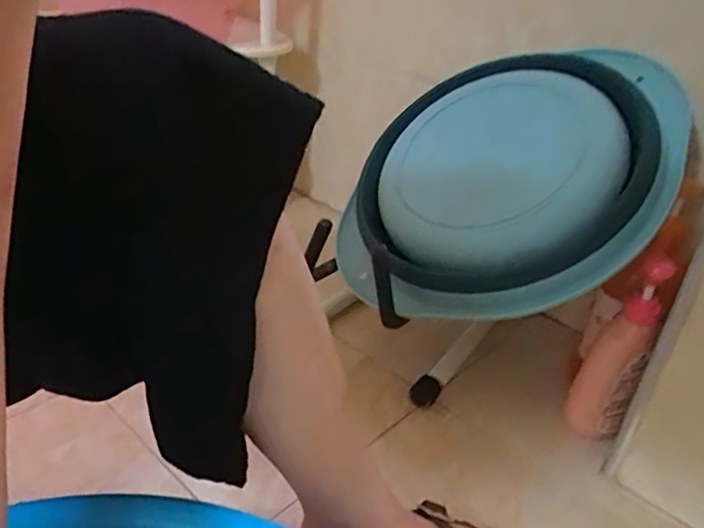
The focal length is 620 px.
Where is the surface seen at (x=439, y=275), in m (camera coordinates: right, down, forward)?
(0.095, 0.013, 0.688)

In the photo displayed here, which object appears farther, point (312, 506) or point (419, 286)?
point (419, 286)

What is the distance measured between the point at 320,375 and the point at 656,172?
0.411 meters

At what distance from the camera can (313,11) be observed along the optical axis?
1068mm

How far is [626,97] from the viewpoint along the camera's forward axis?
0.682 metres

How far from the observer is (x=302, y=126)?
0.339m

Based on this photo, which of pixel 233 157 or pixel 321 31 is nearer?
pixel 233 157

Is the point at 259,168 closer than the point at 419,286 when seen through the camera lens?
Yes

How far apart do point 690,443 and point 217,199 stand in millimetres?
576

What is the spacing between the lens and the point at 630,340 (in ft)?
2.215

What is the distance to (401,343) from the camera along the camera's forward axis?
800 millimetres

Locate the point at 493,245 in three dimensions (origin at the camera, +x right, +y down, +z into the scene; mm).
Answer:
(156, -20, 698)

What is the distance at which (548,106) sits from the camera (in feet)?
2.479

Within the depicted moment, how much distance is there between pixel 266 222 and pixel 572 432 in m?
0.553

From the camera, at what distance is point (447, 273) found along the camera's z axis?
0.689 meters

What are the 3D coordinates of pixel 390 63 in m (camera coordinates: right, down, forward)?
(0.061, -0.324, 1.010)

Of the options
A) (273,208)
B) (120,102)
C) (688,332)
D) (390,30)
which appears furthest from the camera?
(390,30)

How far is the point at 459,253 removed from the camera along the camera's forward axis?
702 mm

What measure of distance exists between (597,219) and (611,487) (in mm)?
291

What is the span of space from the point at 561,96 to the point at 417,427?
0.425 meters

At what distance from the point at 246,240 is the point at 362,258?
1.259ft

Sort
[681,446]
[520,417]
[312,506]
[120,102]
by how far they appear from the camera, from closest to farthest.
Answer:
[120,102] → [312,506] → [681,446] → [520,417]

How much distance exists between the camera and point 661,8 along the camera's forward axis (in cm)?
58.8
